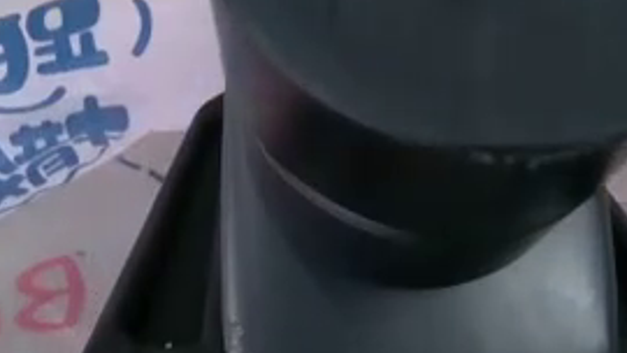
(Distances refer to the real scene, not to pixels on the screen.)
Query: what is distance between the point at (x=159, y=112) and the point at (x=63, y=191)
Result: Approx. 0.029 m
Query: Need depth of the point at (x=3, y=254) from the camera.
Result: Approx. 0.168 m
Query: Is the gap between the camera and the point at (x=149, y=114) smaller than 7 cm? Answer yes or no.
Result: No
